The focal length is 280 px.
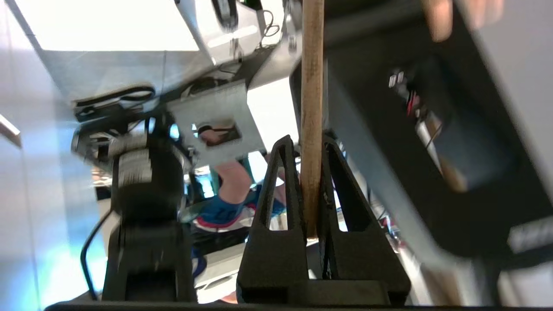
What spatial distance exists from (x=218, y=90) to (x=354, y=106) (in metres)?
0.146

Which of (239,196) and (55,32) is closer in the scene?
(55,32)

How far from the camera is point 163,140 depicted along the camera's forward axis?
342mm

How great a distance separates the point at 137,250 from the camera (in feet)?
1.016

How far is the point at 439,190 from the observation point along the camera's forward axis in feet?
0.751

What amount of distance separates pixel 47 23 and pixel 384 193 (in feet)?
3.193

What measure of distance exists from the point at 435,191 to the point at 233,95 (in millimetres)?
220

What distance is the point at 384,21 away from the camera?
0.306 m

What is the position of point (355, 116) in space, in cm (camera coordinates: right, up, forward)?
(7.7, 4.3, 27.4)

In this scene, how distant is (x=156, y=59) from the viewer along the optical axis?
40.22 inches

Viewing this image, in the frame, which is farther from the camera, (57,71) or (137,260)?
(57,71)

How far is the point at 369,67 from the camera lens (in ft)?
0.951

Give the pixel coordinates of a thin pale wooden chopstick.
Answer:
(311, 107)

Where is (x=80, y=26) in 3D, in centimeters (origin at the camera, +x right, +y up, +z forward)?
(-56.5, 38.6, 80.1)

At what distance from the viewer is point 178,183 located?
0.336 meters

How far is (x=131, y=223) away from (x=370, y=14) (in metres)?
0.358

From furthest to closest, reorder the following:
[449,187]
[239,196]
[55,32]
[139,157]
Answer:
[239,196] > [55,32] > [139,157] > [449,187]

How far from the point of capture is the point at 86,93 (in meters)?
1.073
